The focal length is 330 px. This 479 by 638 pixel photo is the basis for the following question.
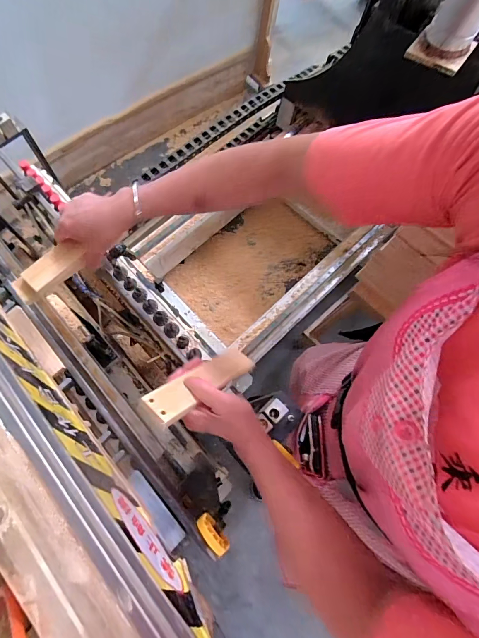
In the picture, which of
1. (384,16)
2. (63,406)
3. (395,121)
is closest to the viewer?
(395,121)

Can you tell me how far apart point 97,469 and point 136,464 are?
133mm

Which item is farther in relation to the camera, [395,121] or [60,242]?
[60,242]

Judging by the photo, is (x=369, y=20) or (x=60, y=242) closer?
(x=60, y=242)

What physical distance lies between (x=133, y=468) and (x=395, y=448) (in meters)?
0.331

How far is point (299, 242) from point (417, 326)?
1350 millimetres

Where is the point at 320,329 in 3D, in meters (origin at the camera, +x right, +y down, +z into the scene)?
(0.255, 0.021, 1.202)

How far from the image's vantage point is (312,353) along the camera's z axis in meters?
0.796

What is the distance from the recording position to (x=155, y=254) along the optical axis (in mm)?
1233

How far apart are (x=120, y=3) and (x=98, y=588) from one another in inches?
69.50

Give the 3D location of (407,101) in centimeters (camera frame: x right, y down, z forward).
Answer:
(57.2, -79.1, 122.0)

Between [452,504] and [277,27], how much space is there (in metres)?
2.689

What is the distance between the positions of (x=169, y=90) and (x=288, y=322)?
4.283 ft

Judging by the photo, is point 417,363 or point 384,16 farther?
point 384,16

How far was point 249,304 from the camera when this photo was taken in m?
1.497

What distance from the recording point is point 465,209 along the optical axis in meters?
0.258

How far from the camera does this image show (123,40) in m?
1.361

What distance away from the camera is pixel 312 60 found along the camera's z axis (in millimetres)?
2287

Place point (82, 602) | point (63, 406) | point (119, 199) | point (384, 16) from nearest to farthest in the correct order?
point (82, 602), point (63, 406), point (119, 199), point (384, 16)

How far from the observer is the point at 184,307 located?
1.404m

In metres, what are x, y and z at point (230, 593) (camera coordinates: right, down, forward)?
(-0.056, 0.887, 1.161)

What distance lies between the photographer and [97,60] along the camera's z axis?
4.667ft

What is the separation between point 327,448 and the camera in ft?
1.677
